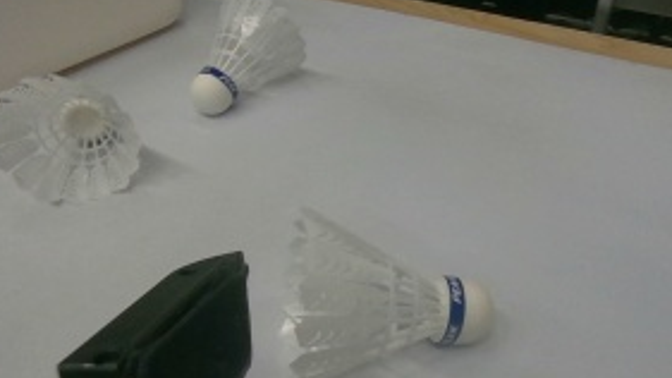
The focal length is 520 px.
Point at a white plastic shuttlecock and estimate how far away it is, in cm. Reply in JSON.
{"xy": [63, 139], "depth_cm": 26.5}
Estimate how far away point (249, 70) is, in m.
0.336
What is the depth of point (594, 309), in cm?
22.0
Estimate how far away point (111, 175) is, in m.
0.275
